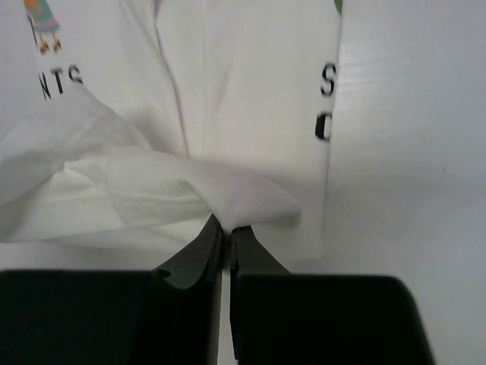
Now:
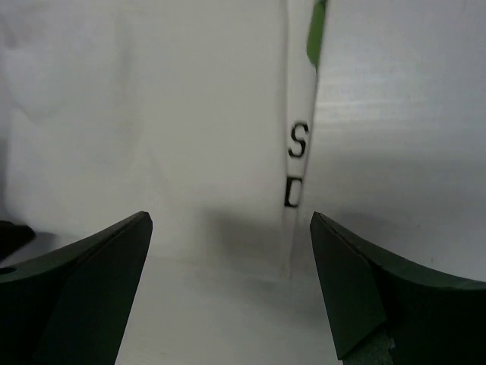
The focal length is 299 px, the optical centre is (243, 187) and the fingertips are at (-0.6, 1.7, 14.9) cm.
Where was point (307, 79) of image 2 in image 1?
[334, 22]
